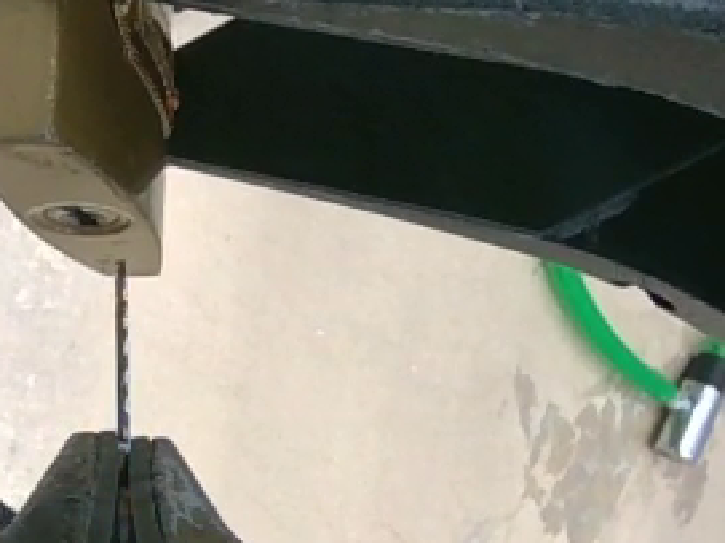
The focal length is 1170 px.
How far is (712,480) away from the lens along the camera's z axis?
0.688 metres

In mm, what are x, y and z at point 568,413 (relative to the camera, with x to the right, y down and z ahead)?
(97, 70, 601)

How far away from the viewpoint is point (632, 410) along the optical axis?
631mm

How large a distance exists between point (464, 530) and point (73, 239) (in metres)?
0.442

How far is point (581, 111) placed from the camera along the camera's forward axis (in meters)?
0.167

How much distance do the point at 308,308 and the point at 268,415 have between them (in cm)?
4.7

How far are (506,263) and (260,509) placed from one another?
0.538 ft

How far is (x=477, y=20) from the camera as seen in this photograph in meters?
0.104

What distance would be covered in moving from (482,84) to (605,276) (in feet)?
0.105

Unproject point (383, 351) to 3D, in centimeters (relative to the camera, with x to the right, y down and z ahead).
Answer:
(0.7, 3.5, 51.5)

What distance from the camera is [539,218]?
0.539 feet

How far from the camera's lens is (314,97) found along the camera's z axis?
0.170 metres

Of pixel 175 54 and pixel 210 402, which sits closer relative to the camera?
pixel 175 54

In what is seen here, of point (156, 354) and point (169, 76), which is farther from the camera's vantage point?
point (156, 354)

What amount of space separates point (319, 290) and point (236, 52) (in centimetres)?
31.8

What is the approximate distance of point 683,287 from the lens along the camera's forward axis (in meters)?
0.162

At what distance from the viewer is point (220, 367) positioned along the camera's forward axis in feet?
1.513

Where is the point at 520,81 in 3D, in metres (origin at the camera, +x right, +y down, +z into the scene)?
(0.021, -0.026, 0.168)

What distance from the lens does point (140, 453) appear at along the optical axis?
129 mm

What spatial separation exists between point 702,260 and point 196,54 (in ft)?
0.248
